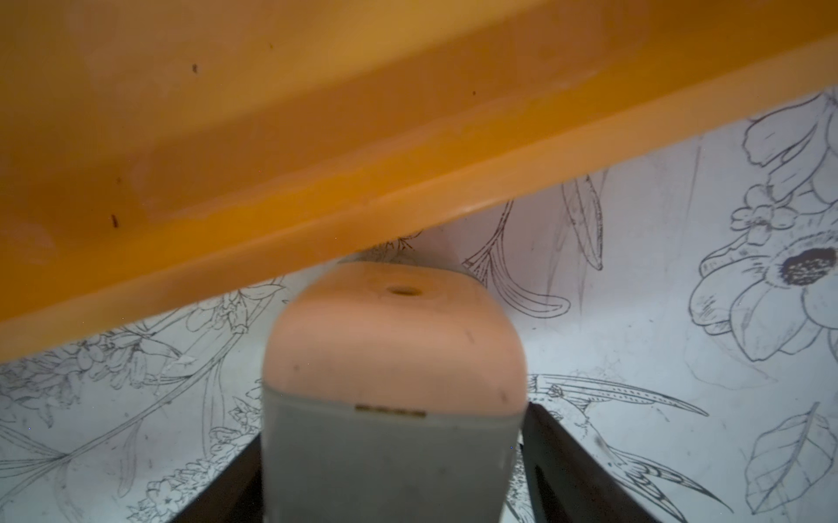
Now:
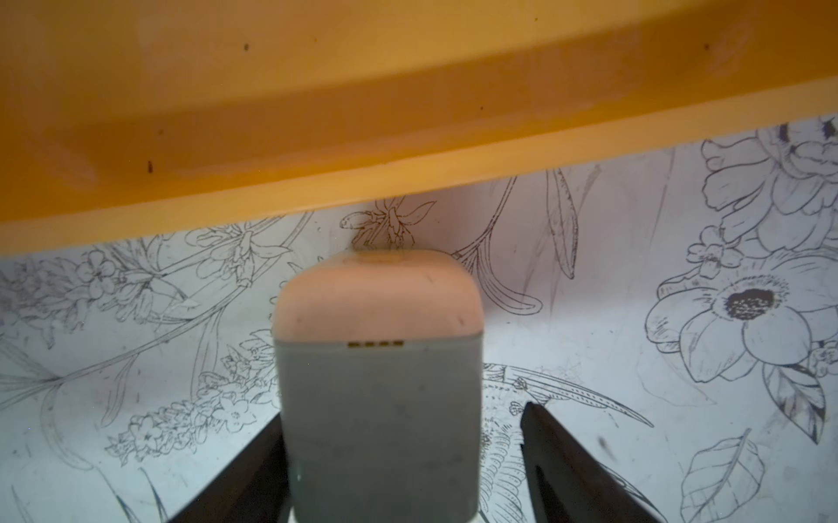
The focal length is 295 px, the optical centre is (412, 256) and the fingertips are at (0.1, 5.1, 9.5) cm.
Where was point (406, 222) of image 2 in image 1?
[405, 236]
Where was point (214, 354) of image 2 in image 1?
[220, 408]
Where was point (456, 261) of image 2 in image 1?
[469, 273]
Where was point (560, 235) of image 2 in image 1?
[582, 223]
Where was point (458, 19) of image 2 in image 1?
out of view
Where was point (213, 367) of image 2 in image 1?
[222, 421]
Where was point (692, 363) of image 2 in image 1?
[747, 341]
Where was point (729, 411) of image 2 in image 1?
[793, 386]
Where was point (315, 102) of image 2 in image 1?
[285, 117]
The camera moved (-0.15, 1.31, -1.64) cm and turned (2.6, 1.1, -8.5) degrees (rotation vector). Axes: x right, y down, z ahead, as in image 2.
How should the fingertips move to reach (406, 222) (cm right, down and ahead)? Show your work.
In image 1: (405, 236)
Lens distortion: small
Corrected for the turn = (405, 236) rotated by (-2.6, -1.1, 8.5) degrees = (401, 248)
Shift in y = 248 - 222 = 26 px
Pixels from centre = 248 - 256 = -8 px
Depth = (focal length × move down - pixels from centre × move ahead) / shift = (295 × 1.31 - (-8) × (-1.64)) / 26 = (386.45 - 13.12) / 26 = 373.33 / 26 = 14.4 cm
Right of the camera = (x - centre x) × depth / focal length = (406 - 412) × 14.4 / 295 = -0.3 cm
Down from the camera = (y - centre y) × depth / focal length = (222 - 256) × 14.4 / 295 = -1.7 cm
Offset = (right, down, depth) - fingertips = (-0.3, -1.7, 14.4) - (0.1, 5.1, 9.5) = (-0.4, -6.8, 4.9) cm
Would the fingertips close on that exact spot? no
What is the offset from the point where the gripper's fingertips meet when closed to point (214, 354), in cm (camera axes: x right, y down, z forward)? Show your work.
In image 1: (220, 408)
Lens distortion: small
Corrected for the turn = (220, 408) rotated by (-2.6, -1.1, 8.5) degrees = (185, 396)
Shift in y = 396 - 354 = 42 px
Pixels from centre = 396 - 256 = 140 px
Depth = (focal length × move down - pixels from centre × move ahead) / shift = (295 × 1.31 - 140 × (-1.64)) / 42 = (386.45 - (-229.6)) / 42 = 616.05 / 42 = 14.7 cm
Right of the camera ≈ -9.9 cm
Down from the camera ≈ 4.6 cm
Offset = (right, down, depth) - fingertips = (-9.9, 4.6, 14.7) - (0.1, 5.1, 9.5) = (-10.0, -0.5, 5.2) cm
Would the fingertips close on that exact spot? no
